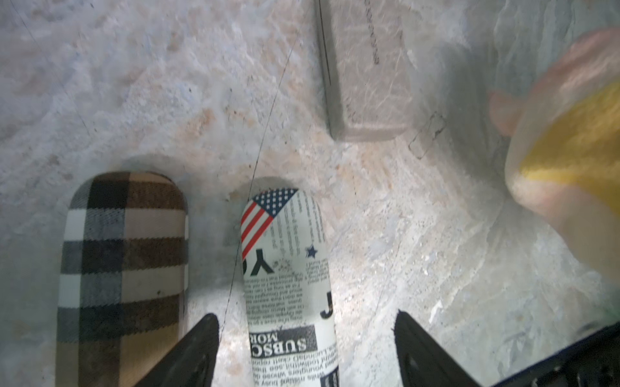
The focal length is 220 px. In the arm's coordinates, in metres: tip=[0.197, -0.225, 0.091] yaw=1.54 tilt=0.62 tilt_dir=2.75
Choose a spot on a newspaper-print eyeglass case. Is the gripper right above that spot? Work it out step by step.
Newspaper-print eyeglass case: at (285, 267)
Going straight down, the gripper lands at: (286, 285)
Error right in the picture: about -0.001 m
Error up in the picture: about 0.012 m
Picture right, in the arm's axes = (cos(yaw), sin(yaw)) = (cos(1.54), sin(1.54)) = (0.031, 1.000)
Picture up, in the arm's axes = (-sin(yaw), cos(yaw)) = (-1.000, 0.031)
Move = error right * picture right + error up * picture up = -0.001 * (0.031, 1.000) + 0.012 * (-1.000, 0.031) = (-0.012, -0.001) m
Goal = tip + move = (0.197, -0.225) + (-0.012, -0.001) = (0.185, -0.226) m
Length of the move = sqrt((-0.012)^2 + (-0.001)^2) = 0.012 m
Lined up (within 0.02 m)? 0.012 < 0.02, so yes
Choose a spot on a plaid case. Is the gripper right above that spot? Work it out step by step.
Plaid case: at (124, 267)
Going straight down, the gripper lands at: (286, 285)
Error right in the picture: about -0.094 m
Error up in the picture: about 0.017 m
Picture right, in the arm's axes = (cos(yaw), sin(yaw)) = (cos(1.54), sin(1.54)) = (0.031, 1.000)
Picture up, in the arm's axes = (-sin(yaw), cos(yaw)) = (-1.000, 0.031)
Move = error right * picture right + error up * picture up = -0.094 * (0.031, 1.000) + 0.017 * (-1.000, 0.031) = (-0.020, -0.093) m
Goal = tip + move = (0.197, -0.225) + (-0.020, -0.093) = (0.177, -0.318) m
Length of the move = sqrt((-0.020)^2 + (-0.093)^2) = 0.095 m
Lined up (within 0.02 m)? 0.095 >= 0.02, so no
